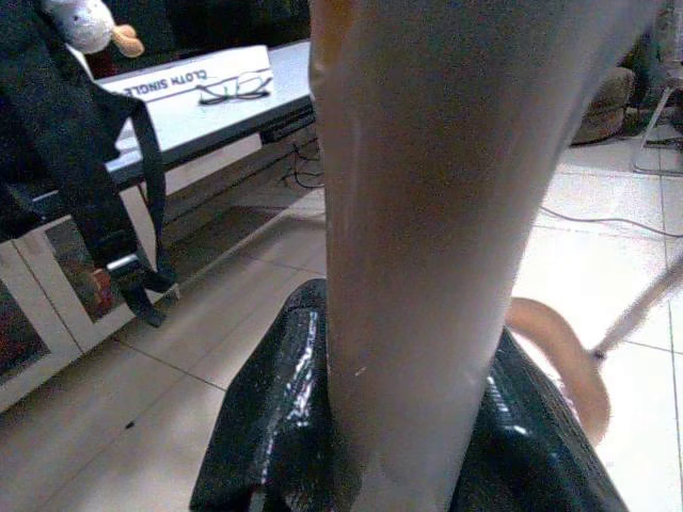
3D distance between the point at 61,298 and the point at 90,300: 3 inches
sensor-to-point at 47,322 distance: 44 inches
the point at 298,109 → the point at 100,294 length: 35 inches
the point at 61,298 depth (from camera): 45 inches
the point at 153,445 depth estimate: 36 inches
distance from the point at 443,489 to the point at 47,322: 53 inches
